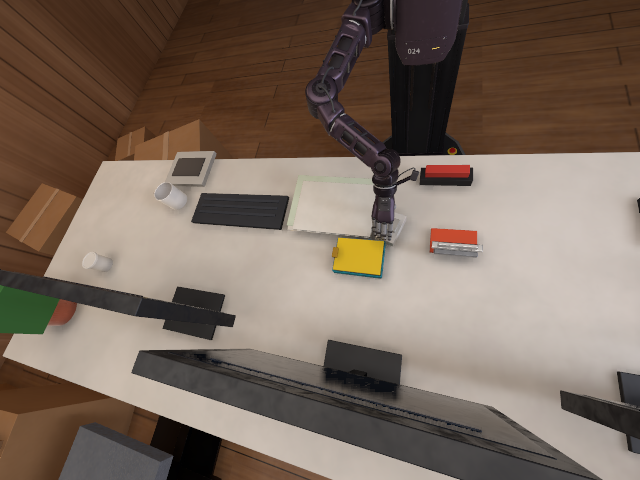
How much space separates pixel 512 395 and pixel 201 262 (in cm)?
107.6

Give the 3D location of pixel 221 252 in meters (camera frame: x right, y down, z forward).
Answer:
(-0.389, 0.049, 1.067)

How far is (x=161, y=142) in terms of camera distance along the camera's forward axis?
76.56 inches

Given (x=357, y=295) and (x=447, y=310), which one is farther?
(x=357, y=295)

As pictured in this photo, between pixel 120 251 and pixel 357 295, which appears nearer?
pixel 357 295

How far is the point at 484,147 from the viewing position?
171.3 centimetres

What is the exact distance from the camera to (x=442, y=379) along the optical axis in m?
0.725

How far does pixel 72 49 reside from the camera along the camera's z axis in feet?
7.966

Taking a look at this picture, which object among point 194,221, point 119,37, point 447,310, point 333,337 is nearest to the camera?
point 447,310

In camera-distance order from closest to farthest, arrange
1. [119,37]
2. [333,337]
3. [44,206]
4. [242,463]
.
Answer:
[333,337]
[242,463]
[44,206]
[119,37]

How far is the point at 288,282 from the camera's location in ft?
3.099

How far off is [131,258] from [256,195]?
633mm

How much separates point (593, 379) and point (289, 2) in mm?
3777

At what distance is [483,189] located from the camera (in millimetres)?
876

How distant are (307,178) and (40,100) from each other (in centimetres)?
275.0

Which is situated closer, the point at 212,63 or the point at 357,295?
the point at 357,295

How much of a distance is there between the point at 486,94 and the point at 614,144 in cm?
76.3

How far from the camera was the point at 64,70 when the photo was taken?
2386 millimetres

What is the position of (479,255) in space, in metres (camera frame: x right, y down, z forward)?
(0.477, 0.046, 0.809)

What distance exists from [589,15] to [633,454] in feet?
8.640

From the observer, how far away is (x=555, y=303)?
717mm

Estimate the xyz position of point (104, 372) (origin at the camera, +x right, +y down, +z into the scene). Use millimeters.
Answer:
(-811, 499, 1017)

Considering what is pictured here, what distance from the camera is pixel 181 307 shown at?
0.609 meters
